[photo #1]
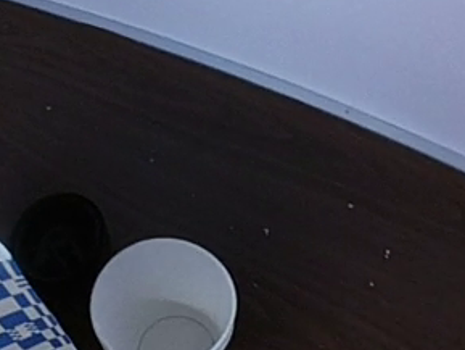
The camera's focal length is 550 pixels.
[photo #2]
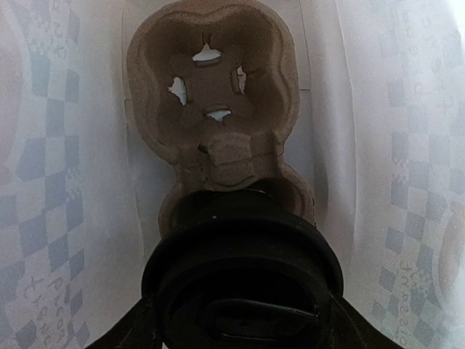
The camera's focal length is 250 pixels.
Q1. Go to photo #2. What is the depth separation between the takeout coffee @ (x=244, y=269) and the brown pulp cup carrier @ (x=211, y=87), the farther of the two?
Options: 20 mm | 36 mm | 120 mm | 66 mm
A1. 66 mm

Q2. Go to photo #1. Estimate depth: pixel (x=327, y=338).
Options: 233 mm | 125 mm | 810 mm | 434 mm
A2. 434 mm

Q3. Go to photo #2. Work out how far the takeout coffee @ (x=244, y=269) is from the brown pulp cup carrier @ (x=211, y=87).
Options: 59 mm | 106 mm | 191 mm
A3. 106 mm

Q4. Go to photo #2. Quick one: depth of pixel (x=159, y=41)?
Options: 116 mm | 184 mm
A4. 116 mm

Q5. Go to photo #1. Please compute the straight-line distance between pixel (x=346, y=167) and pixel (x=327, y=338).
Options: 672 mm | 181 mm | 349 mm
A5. 181 mm

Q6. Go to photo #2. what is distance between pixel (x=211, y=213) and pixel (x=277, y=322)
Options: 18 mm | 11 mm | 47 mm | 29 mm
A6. 47 mm

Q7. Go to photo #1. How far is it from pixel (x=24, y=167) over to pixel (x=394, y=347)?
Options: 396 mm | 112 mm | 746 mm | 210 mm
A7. 396 mm

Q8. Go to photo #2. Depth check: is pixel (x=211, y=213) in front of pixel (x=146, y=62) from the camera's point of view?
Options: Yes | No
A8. Yes

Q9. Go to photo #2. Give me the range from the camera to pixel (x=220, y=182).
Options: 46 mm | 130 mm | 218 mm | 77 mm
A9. 130 mm

